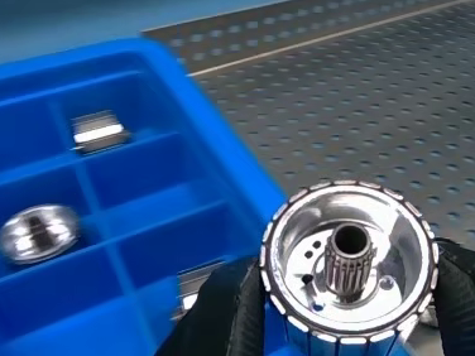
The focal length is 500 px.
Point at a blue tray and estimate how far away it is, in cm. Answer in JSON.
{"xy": [49, 340], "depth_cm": 20.3}
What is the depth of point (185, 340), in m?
0.074
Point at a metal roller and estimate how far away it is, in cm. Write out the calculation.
Location: (350, 251)
Edge pixels: (296, 343), (396, 193)
Span in pixels = √((396 − 296)² + (343 − 193)²) = 180 px
Actual span ≈ 3.9 cm
Depth = focal length × actual span ÷ span in pixels = 500 × 3.9 ÷ 180 = 10.8 cm
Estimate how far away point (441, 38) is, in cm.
41.5
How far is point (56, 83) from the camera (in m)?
0.255
